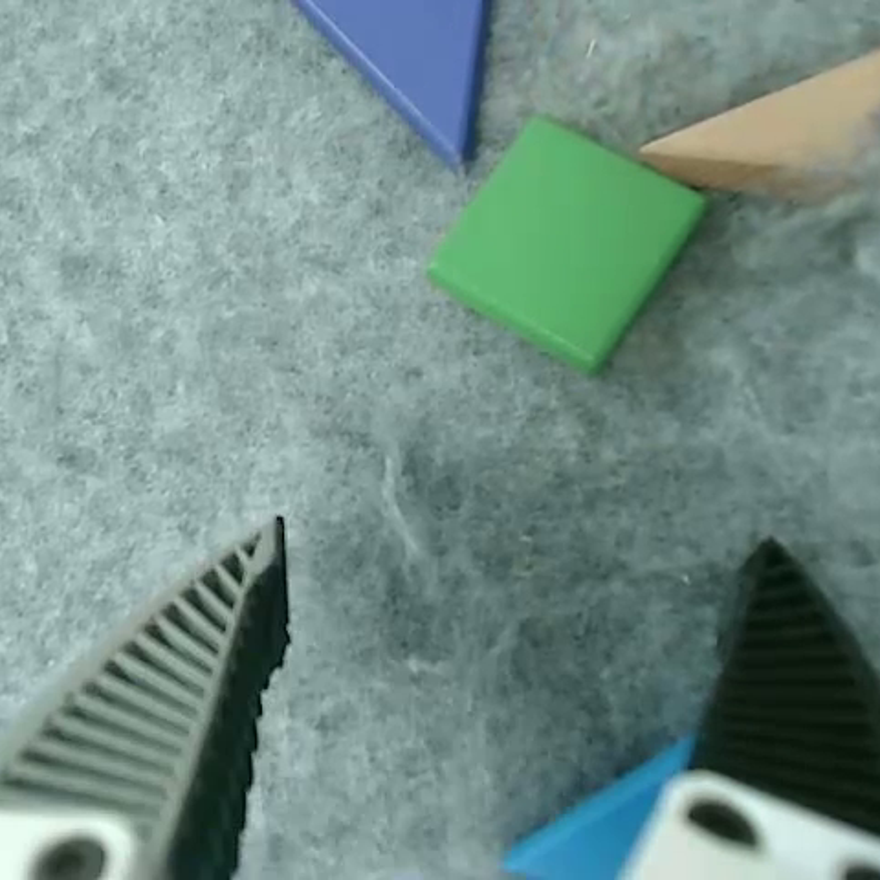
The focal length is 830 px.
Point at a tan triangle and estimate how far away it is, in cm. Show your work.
Location: (796, 129)
Edge pixels: (777, 92), (822, 202)
Span in the image = √((822 - 777)² + (202 - 92)²) = 119 px
Actual span ≈ 2.0 cm
Distance from the camera = focal length · actual span / span in the image = 830 · 2.0 / 119 = 13.9 cm
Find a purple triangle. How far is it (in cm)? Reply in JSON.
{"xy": [411, 55], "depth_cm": 15.7}
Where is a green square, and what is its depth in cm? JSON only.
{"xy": [571, 241], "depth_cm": 14.3}
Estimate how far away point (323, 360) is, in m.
0.161
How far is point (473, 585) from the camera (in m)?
0.146
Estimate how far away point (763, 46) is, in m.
0.150
